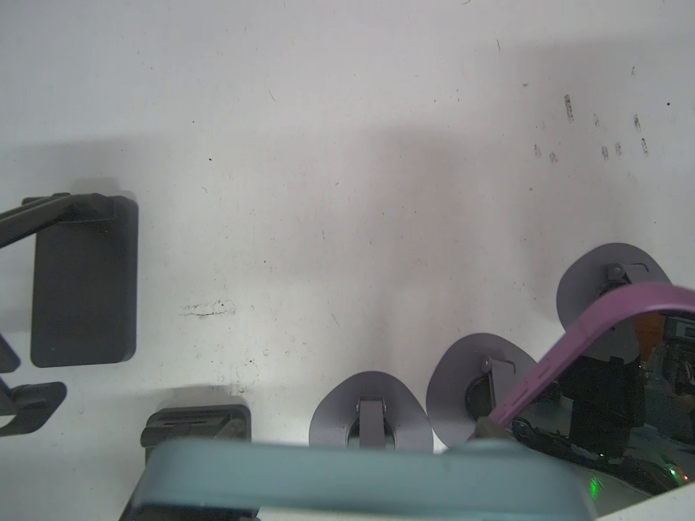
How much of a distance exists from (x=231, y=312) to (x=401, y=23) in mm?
259

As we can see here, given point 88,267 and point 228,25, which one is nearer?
point 88,267

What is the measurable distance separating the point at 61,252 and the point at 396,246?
25.1cm

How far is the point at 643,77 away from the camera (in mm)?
231

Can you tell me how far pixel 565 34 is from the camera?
0.240 m

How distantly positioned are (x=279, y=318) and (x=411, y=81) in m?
0.205

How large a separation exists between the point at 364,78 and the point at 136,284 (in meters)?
0.235

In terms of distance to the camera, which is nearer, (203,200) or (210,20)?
(203,200)

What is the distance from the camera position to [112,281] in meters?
0.218

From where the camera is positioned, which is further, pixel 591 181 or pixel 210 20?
pixel 210 20

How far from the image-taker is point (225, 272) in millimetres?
223

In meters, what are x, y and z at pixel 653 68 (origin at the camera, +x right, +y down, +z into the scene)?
(0.241, -0.144, 0.232)

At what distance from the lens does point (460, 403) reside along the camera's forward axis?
0.654ft

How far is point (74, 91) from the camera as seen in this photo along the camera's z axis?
0.254m

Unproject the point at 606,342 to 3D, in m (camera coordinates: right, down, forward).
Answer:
(0.066, 0.020, 0.072)

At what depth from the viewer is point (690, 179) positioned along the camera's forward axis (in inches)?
8.52

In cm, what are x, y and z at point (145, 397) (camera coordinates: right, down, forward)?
(-14.7, 9.5, 21.1)

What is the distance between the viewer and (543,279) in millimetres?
210

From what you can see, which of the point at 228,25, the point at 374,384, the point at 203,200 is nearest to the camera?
the point at 374,384

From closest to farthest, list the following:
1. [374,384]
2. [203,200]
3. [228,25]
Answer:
[374,384], [203,200], [228,25]

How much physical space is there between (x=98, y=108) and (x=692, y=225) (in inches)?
18.53

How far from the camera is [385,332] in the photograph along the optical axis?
210mm

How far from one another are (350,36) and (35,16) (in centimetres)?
27.1
